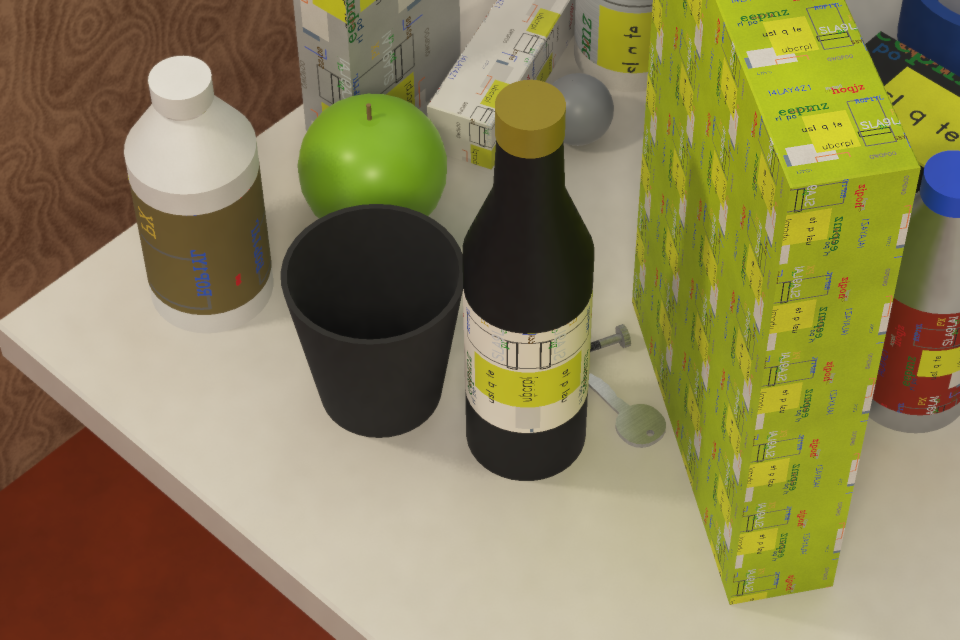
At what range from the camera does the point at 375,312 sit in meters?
1.140

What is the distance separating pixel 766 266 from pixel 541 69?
1.324ft

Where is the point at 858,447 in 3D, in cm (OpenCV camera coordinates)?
(16.5, 5.5, 97.4)

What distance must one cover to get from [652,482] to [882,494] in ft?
0.368

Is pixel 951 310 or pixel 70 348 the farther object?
pixel 70 348

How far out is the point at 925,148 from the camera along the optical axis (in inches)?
43.86

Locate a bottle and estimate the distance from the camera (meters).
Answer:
(527,298), 0.994 meters

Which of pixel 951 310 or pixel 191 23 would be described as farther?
pixel 191 23

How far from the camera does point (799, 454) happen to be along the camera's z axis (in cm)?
96.9

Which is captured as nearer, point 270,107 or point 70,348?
point 70,348

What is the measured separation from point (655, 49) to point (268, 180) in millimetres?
292

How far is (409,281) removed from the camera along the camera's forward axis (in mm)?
1121

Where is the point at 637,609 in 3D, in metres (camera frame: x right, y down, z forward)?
(0.074, 0.136, 1.054)

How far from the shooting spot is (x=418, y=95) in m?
1.256

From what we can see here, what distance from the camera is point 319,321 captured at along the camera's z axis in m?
1.119

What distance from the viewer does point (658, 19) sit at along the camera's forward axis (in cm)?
100.4

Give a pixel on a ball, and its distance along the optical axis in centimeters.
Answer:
(585, 108), 121.6 centimeters

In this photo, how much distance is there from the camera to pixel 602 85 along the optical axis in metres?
1.228

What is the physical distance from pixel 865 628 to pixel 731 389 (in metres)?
0.150
